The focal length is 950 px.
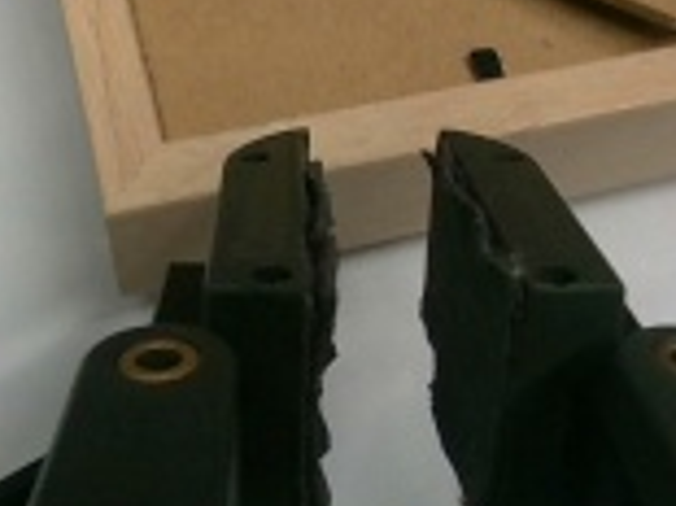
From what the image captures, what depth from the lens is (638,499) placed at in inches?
2.73

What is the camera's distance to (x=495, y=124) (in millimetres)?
120

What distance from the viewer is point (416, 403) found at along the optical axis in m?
0.140

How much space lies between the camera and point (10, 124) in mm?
155

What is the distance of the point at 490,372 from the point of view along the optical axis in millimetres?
80

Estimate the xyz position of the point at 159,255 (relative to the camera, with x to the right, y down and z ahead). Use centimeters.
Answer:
(-2.2, 0.0, 11.4)

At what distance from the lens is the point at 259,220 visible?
8.4 cm

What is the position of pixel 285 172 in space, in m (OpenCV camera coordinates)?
(-0.005, -0.008, 0.092)

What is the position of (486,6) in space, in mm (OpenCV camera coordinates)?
(22, -37, 142)

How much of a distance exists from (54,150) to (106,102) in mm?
48

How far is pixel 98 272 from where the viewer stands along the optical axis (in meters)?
0.144

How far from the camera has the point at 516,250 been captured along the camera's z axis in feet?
0.257

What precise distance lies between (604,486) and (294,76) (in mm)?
75

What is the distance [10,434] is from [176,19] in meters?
0.063

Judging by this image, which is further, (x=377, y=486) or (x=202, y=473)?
(x=377, y=486)

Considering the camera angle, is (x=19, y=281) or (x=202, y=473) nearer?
(x=202, y=473)

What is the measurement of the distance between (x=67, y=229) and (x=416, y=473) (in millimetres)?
65

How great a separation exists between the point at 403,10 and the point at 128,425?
93mm

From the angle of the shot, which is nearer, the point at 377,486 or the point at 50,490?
the point at 50,490

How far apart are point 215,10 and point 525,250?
0.076 metres

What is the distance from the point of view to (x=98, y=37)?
0.125 meters
